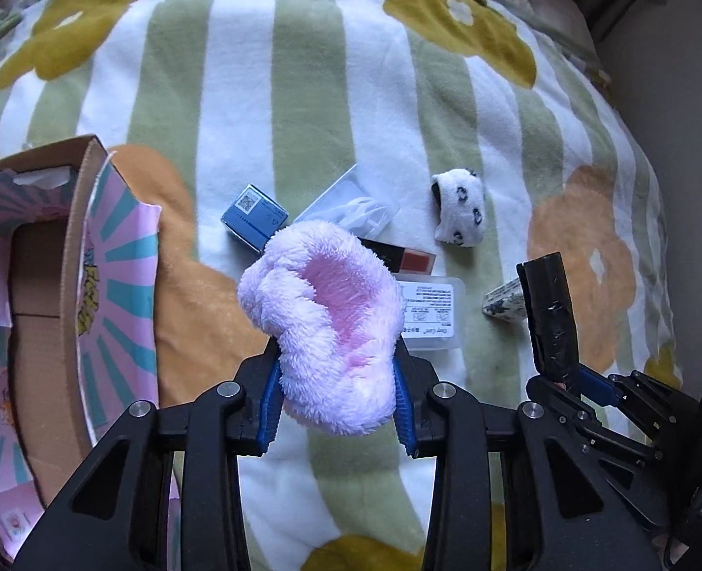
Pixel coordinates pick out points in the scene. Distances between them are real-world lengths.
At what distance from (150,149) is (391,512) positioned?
1.208 ft

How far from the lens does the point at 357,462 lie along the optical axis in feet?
0.726

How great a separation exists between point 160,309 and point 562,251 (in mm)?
422

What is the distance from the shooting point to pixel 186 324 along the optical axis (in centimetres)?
19.8

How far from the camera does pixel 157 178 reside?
200mm

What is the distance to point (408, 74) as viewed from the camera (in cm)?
24.5

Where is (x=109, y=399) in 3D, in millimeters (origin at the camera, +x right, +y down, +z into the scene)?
(-126, 65, 114)

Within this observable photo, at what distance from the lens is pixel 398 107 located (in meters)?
0.253

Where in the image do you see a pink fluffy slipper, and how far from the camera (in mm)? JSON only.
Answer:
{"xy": [324, 320], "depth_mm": 91}

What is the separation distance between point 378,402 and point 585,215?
0.413 m

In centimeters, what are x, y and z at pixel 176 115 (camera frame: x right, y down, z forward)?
(-15.5, -14.8, 20.5)

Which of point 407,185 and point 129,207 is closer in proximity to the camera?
point 129,207

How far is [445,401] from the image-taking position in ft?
0.245

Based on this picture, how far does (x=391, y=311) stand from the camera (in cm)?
10.7

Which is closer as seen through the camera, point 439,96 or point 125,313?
point 125,313

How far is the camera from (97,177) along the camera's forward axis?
11.0 centimetres

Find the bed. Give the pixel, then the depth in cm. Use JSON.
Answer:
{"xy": [288, 79], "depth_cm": 22.7}

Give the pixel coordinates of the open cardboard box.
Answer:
[42,301]

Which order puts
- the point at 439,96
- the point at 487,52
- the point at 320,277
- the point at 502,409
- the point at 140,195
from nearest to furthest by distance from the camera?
the point at 502,409, the point at 320,277, the point at 140,195, the point at 439,96, the point at 487,52

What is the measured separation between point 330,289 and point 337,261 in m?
0.010
